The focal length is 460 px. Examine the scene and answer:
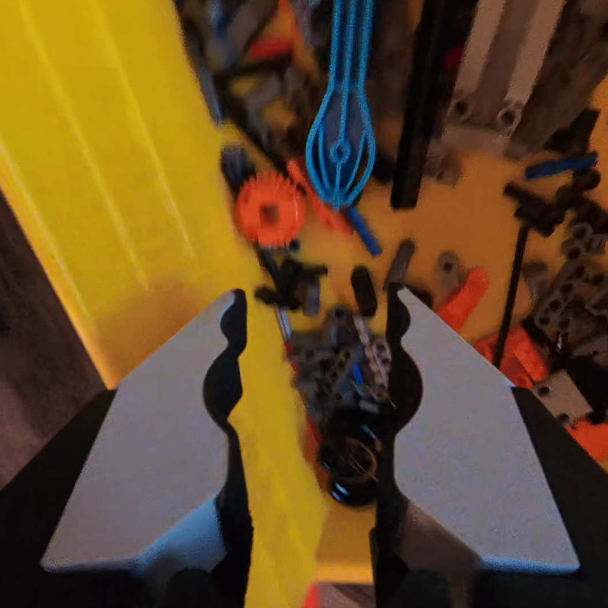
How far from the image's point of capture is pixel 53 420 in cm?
137.3

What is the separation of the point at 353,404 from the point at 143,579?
17.5 centimetres

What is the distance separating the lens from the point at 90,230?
5.09 inches

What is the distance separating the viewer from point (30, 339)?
4.114 ft

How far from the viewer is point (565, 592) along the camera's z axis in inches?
2.19

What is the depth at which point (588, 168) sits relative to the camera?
0.540ft

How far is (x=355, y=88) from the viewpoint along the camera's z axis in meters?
0.163

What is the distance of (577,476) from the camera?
0.071m

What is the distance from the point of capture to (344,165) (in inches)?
7.08

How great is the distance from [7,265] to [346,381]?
121.2cm

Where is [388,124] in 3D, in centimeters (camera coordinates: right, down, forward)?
(3.3, -6.8, 18.0)

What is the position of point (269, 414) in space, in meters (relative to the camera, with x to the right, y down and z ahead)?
(-0.015, 0.052, 0.210)

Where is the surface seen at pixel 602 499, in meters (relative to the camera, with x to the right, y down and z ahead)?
(0.046, 0.030, 0.067)

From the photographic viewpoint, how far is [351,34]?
15.6 centimetres
